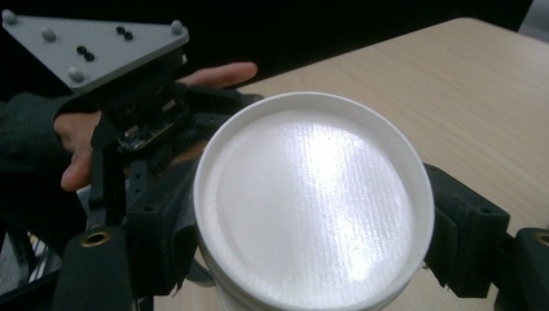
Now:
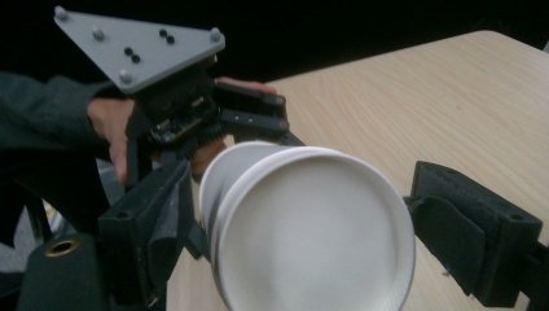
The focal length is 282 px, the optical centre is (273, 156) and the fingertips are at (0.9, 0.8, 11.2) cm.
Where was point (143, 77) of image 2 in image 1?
[97, 74]
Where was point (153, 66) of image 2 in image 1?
[108, 63]
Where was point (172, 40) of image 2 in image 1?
[130, 37]
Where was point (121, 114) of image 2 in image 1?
[87, 126]
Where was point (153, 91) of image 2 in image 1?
[112, 91]
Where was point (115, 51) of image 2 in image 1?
[67, 50]
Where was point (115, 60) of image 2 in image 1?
[67, 59]
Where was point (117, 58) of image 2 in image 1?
[68, 58]
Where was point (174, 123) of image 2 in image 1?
[143, 130]
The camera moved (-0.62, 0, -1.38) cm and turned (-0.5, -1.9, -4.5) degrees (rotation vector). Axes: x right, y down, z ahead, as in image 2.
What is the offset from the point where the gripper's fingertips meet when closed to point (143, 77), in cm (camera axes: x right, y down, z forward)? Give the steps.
Same point in image 1: (97, 74)
Lens distortion: small
With the camera's turn undone = (97, 74) rotated by (0.5, 1.9, 4.5) degrees = (116, 60)
Disparity in x = 116 - 143 = -27 px
Pixels from centre = 116 - 273 = -157 px
Depth = (focal length * move right - pixels from centre * move ahead) / disparity = (282 * (-0.62) - (-157) * (-1.38)) / (-27) = (-174.84 - 216.66) / (-27) = -391.5 / (-27) = 14.5 cm
Right of the camera = (x - centre x) * depth / focal length = (143 - 273) * 14.5 / 282 = -6.7 cm
Down from the camera = (y - centre y) * depth / focal length = (77 - 156) * 14.5 / 282 = -4.1 cm
Offset = (right, down, depth) - fingertips = (-6.7, -4.1, 14.5) - (0.9, 0.8, 11.2) = (-7.6, -4.9, 3.3) cm
Between the fingers? no
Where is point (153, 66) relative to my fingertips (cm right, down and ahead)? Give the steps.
Same point in image 1: (108, 63)
Lens distortion: small
With the camera's turn undone = (108, 63) rotated by (0.5, 1.9, 4.5) degrees = (128, 50)
Disparity in x = 128 - 153 = -25 px
Pixels from centre = 128 - 273 = -145 px
Depth = (focal length * move right - pixels from centre * move ahead) / disparity = (282 * (-0.62) - (-145) * (-1.38)) / (-25) = (-174.84 - 200.1) / (-25) = -374.94 / (-25) = 15.0 cm
Right of the camera = (x - centre x) * depth / focal length = (153 - 273) * 15.0 / 282 = -6.4 cm
Down from the camera = (y - centre y) * depth / focal length = (66 - 156) * 15.0 / 282 = -4.8 cm
Offset = (right, down, depth) - fingertips = (-6.4, -4.8, 15.0) - (0.9, 0.8, 11.2) = (-7.3, -5.6, 3.8) cm
Between the fingers? no
